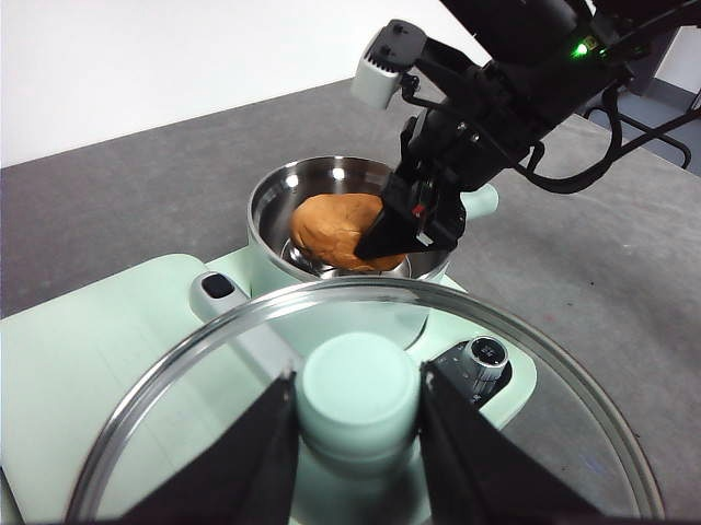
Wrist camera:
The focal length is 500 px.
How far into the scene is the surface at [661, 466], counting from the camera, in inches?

16.2

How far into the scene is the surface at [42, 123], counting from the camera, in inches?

23.1

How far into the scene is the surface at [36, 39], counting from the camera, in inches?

21.0

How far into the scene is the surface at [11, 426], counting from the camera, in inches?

11.2

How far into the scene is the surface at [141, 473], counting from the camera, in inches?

10.8

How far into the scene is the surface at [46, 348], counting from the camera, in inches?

12.8

